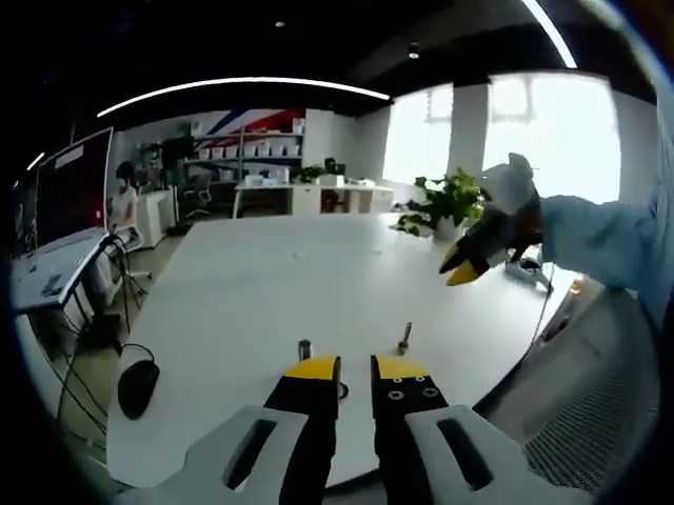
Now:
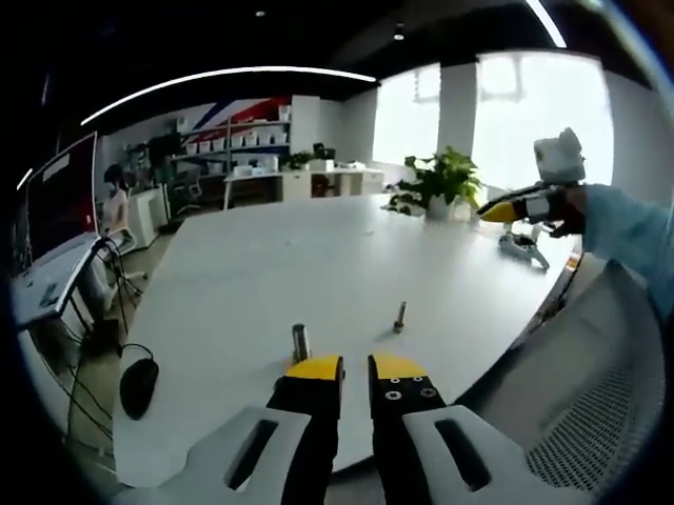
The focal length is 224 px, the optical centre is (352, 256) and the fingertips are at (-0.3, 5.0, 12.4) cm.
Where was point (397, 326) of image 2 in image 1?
[402, 346]
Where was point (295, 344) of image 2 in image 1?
[300, 358]
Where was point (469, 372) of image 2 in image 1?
[470, 392]
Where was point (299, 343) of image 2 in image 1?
[304, 357]
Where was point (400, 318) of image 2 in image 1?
[405, 338]
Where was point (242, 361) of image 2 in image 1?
[246, 370]
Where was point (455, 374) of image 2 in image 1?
[457, 394]
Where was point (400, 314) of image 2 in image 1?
[406, 334]
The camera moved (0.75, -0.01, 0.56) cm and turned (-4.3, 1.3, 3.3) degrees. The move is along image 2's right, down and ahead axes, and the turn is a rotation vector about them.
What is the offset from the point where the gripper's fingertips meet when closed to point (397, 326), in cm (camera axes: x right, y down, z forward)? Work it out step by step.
Match in image 1: (402, 346)
Lens distortion: small
With the camera's turn undone = (402, 346) rotated by (4.3, -1.3, -3.3) degrees = (400, 324)
Shift in x = 400 − 397 = 3 px, too small to triangulate
Estimated depth ≈ 36.1 cm
Right of the camera ≈ 7.7 cm
Down from the camera ≈ 11.8 cm
Offset = (right, down, depth) − fingertips = (7.7, 11.8, 36.1) − (-0.3, 5.0, 12.4) = (8.0, 6.8, 23.7) cm
Is that point where the fingertips would close? no
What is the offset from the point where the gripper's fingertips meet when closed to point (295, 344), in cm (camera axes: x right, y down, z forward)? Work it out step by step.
Match in image 1: (300, 358)
Lens distortion: small
With the camera's turn undone = (300, 358) rotated by (4.3, -1.3, -3.3) degrees = (302, 342)
Shift in x = 302 − 295 = 7 px, too small to triangulate
Estimated depth ≈ 27.6 cm
Right of the camera ≈ -7.6 cm
Down from the camera ≈ 11.7 cm
Offset = (right, down, depth) − fingertips = (-7.6, 11.7, 27.6) − (-0.3, 5.0, 12.4) = (-7.3, 6.7, 15.2) cm
Is that point where the fingertips would close? no
